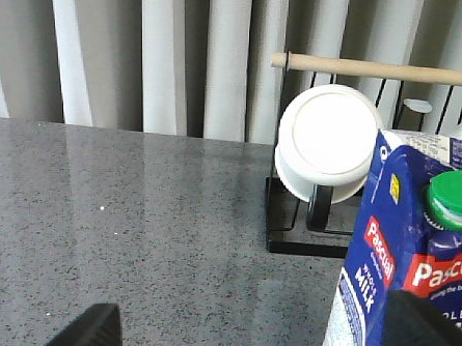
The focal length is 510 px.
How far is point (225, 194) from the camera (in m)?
0.58
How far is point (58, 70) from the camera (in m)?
0.70
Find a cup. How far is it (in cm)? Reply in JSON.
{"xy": [329, 124], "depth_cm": 41.7}
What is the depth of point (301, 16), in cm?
63.8
